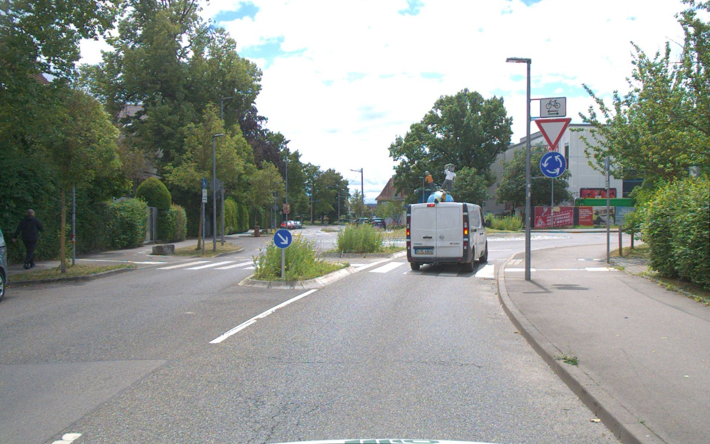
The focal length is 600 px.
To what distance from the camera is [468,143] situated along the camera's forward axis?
7095 cm

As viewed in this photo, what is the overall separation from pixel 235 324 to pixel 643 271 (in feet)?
37.6

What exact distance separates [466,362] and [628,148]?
15908 mm

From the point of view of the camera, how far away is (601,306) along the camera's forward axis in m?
9.68

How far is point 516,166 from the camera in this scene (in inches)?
2242

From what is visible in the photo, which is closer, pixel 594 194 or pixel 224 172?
pixel 224 172

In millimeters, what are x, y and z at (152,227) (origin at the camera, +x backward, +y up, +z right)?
(-35998, -506, -12582)

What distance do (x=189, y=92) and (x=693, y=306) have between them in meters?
51.7

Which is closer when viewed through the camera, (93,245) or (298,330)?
(298,330)

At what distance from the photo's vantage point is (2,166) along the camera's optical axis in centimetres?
1777

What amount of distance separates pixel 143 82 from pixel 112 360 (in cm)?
4544

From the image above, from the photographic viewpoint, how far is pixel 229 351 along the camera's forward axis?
676 centimetres

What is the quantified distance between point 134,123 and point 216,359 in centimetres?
4221

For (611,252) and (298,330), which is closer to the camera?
(298,330)

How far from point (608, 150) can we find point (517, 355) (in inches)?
627

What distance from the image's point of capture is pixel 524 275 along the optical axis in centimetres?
1522

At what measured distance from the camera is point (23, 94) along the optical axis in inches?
800

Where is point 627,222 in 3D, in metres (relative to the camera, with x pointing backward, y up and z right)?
(-22.80, -0.15, 10.20)

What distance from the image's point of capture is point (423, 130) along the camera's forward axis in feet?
261

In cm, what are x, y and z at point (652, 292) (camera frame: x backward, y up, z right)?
(-1111, -132, 542)

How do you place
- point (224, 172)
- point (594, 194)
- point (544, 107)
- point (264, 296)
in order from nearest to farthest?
point (264, 296) < point (544, 107) < point (224, 172) < point (594, 194)

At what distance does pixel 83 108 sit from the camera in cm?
1642

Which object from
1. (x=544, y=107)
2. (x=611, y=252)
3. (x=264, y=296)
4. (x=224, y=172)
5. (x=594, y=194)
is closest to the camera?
(x=264, y=296)
